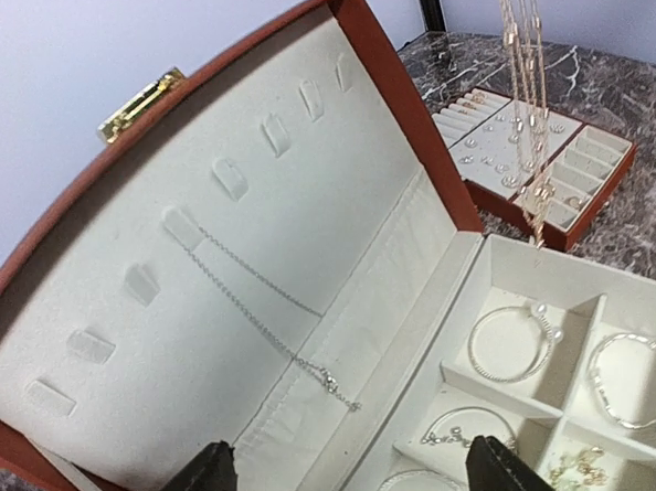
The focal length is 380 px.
Of left or right, which half of the picture lacks the gold clasp?
Answer:
Right
Nudging the gold clasp so it sits further from the image's vertical centre line means moving it which way, left or right?
Answer:
Left
If the rule is 'grab the gold clasp unless it is closer to the camera than the lid', should the gold clasp be grabbed?
Answer:
No
